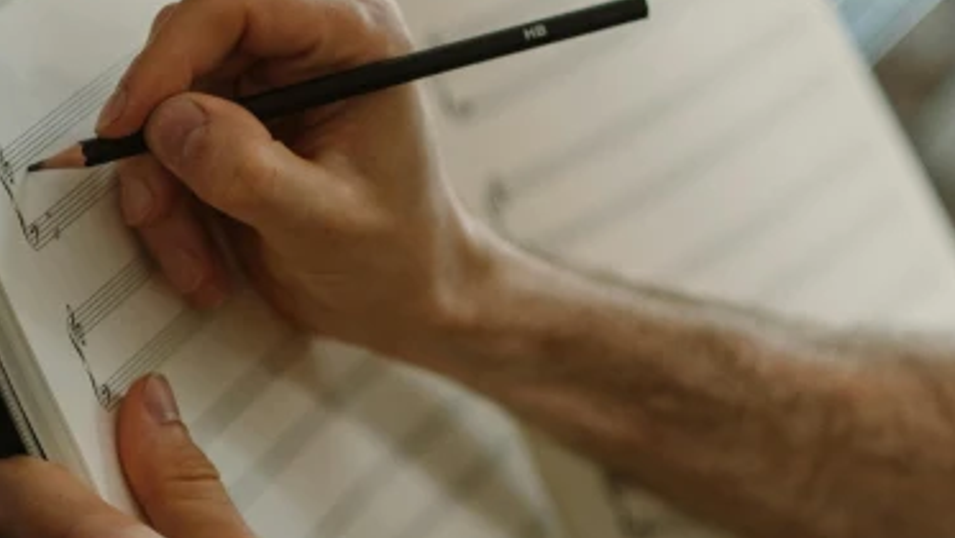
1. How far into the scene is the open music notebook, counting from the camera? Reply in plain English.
About 39.2in.
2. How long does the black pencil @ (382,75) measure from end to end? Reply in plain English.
Estimated 6.2in.
